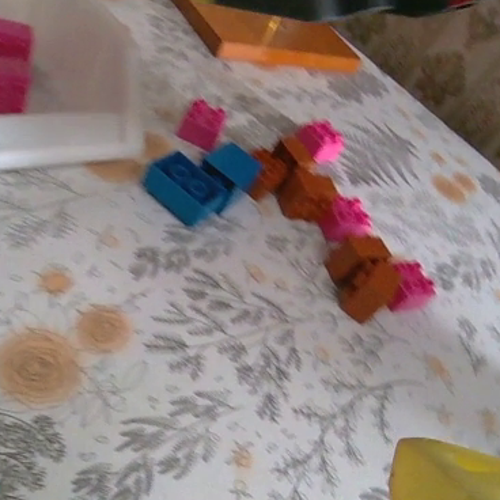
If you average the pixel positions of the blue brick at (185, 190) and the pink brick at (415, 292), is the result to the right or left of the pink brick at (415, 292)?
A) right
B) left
B

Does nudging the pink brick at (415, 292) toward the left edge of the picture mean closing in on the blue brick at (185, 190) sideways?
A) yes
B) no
A

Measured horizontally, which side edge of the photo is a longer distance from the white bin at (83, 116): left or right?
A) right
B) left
A

